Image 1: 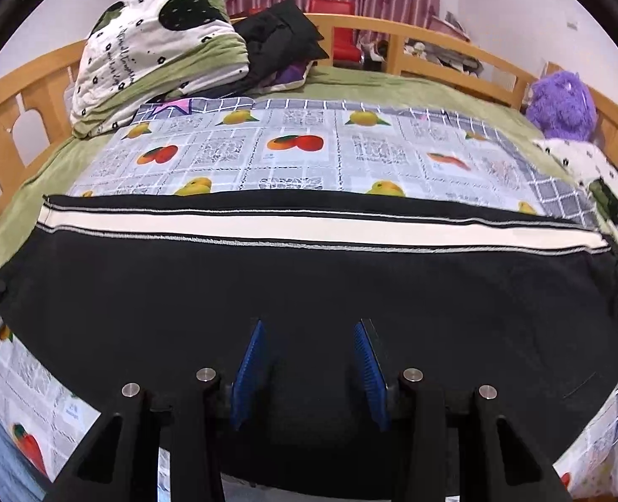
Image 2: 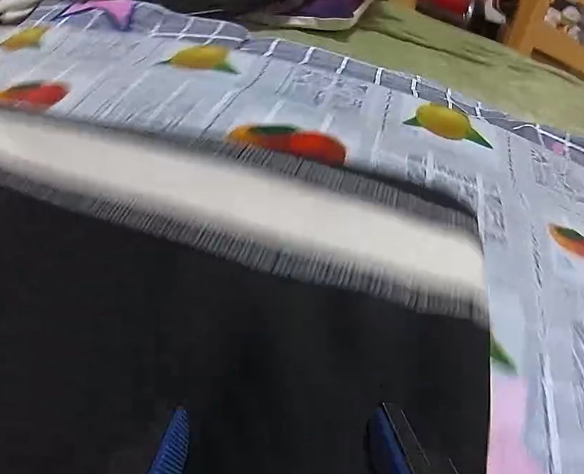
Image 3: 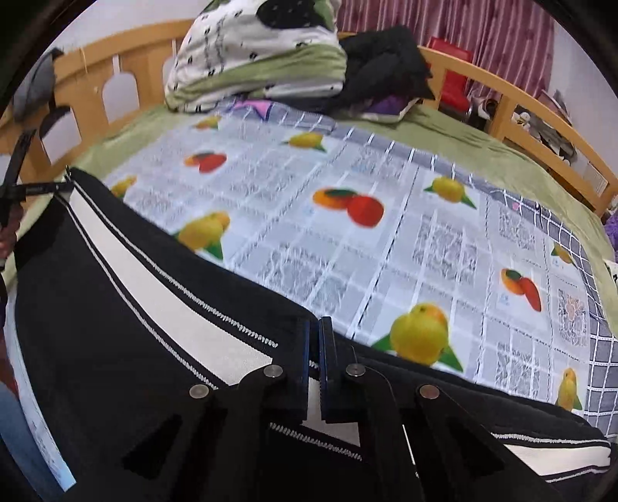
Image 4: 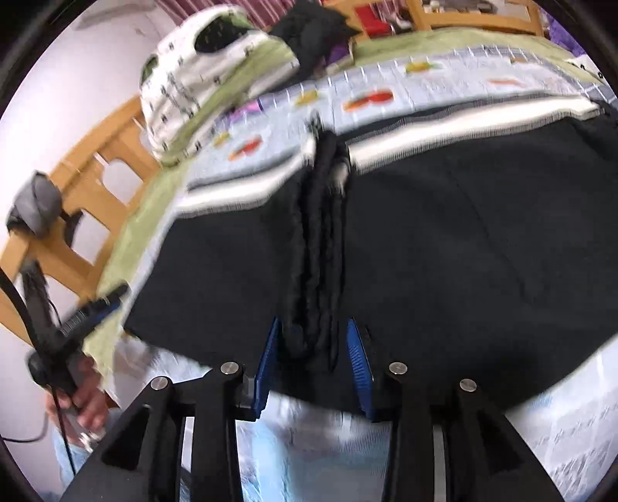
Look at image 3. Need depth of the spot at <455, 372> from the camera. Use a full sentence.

The distance from the camera to the spot at <455, 372> comes out to 16 cm.

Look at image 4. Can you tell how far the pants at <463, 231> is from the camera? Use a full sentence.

Measured from the camera, the pants at <463, 231> are 14 cm away.

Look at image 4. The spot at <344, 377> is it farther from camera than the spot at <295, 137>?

No.

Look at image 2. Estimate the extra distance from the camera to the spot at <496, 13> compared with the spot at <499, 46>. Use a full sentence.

With the spot at <499, 46> set to zero depth, the spot at <496, 13> sits at 68 cm.

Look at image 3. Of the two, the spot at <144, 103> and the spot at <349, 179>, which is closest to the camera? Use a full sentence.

Between the spot at <349, 179> and the spot at <144, 103>, the nearer to the camera turns out to be the spot at <349, 179>.

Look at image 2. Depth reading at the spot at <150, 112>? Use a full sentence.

In camera coordinates, the spot at <150, 112> has a depth of 33 cm.

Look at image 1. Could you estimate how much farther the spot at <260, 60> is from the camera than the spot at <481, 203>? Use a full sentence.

From the viewpoint, the spot at <260, 60> is farther than the spot at <481, 203> by approximately 23 cm.

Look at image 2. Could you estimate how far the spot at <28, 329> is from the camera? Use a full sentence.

The distance between the lens and the spot at <28, 329> is 12 cm.

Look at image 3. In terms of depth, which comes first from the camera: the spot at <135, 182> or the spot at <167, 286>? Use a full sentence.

Comparing how far the spot at <135, 182> and the spot at <167, 286> are from the camera, the nearer is the spot at <167, 286>.

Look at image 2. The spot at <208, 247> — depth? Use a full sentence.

The depth of the spot at <208, 247> is 15 cm.

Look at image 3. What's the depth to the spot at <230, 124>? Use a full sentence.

The depth of the spot at <230, 124> is 42 cm.

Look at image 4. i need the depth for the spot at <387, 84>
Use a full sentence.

The camera is separated from the spot at <387, 84> by 32 cm.

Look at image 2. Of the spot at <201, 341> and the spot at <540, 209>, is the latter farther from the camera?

Yes.

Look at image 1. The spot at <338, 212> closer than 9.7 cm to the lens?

No.

